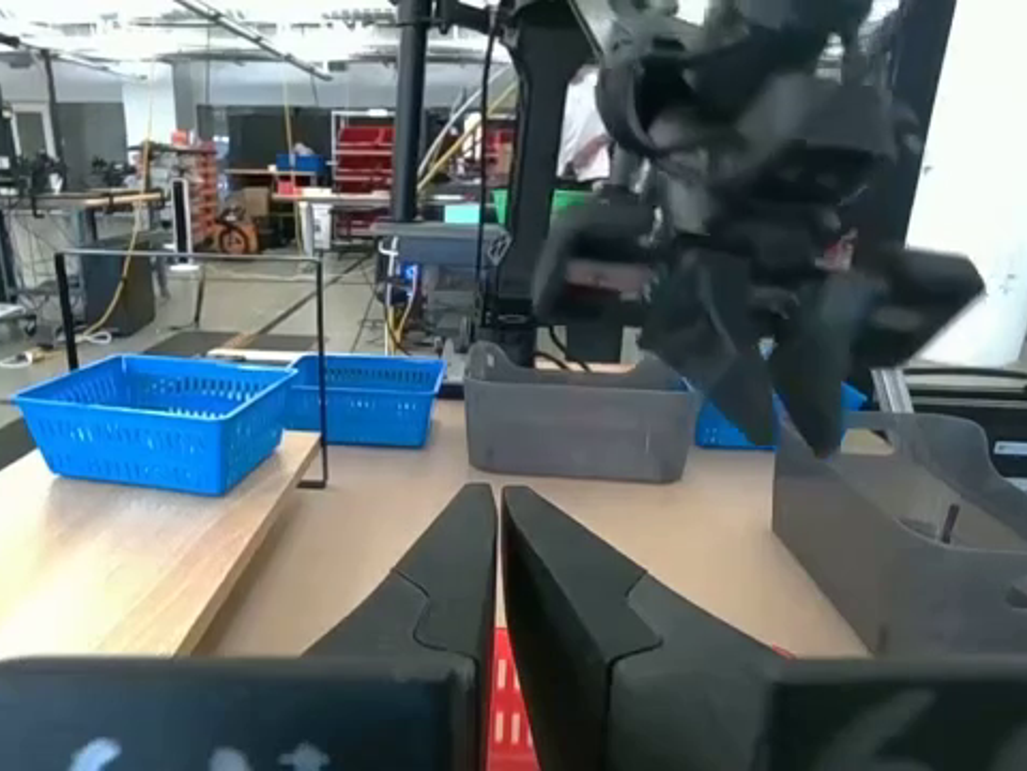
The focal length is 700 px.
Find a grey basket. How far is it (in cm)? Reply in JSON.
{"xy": [561, 425], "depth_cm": 59.2}
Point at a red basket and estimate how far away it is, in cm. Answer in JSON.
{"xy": [508, 724], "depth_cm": 30.9}
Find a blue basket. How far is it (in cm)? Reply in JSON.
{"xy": [127, 425], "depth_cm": 47.0}
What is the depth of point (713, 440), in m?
0.655
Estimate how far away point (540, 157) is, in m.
0.640
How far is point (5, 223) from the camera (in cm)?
343.1
